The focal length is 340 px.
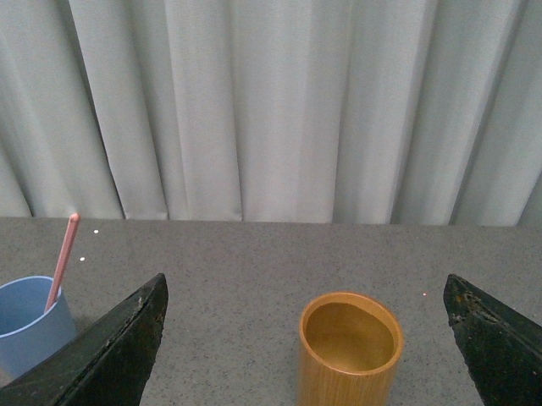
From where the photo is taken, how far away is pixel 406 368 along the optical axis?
14.81 inches

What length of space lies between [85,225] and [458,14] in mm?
703

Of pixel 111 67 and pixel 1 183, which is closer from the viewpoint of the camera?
pixel 111 67

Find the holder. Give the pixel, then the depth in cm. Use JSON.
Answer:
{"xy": [349, 348], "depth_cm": 32.6}

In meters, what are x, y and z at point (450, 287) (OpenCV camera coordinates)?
(0.052, 0.023, 0.097)

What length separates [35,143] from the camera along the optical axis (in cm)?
57.6

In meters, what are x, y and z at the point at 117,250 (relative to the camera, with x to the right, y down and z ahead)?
(-0.255, 0.072, 0.554)

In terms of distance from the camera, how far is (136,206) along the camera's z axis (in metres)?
0.617

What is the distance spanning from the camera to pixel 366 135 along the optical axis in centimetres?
57.6

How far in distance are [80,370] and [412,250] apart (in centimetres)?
56.7

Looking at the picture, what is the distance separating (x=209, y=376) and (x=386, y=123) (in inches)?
17.84

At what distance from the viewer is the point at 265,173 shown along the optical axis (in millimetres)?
600

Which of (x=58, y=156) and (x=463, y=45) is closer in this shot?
(x=463, y=45)

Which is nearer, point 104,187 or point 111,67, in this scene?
point 111,67

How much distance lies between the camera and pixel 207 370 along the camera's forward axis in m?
0.375

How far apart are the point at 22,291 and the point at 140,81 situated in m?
0.335

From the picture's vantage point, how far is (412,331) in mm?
420

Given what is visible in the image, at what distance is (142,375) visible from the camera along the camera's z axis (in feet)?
0.279
